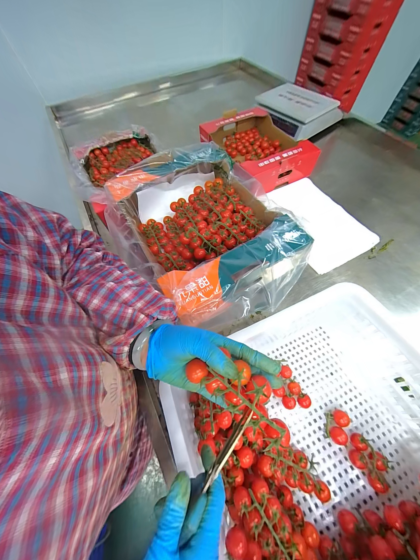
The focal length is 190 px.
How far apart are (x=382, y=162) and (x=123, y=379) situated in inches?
46.17

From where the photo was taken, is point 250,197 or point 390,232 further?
point 390,232

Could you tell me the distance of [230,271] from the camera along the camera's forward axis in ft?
1.117

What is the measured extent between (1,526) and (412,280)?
827 millimetres

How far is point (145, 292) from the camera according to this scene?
253 mm

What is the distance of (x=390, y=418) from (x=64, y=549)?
0.512 m

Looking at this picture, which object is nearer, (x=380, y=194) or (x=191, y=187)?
(x=191, y=187)

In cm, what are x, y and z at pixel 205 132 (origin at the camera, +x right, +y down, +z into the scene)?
(-1.9, -58.6, 77.3)

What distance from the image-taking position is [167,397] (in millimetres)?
297

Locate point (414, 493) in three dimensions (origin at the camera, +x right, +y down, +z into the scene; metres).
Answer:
(0.337, 0.352, 0.320)

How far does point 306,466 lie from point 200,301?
33.3 cm

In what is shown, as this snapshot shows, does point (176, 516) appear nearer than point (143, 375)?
Yes

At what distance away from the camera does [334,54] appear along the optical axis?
1.204m

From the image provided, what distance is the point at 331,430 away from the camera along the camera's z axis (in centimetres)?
36.2

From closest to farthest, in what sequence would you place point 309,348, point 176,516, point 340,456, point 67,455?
1. point 67,455
2. point 176,516
3. point 340,456
4. point 309,348

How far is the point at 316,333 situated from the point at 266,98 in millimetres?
1029

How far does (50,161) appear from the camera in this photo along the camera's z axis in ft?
2.970

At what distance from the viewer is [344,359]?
0.439 m

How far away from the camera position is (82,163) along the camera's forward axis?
0.699 metres

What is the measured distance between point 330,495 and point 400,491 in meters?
0.120

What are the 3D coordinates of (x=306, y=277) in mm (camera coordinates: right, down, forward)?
(280, -8, 565)

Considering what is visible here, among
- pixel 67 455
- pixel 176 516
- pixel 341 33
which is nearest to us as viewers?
pixel 67 455

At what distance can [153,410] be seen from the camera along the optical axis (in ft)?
1.285
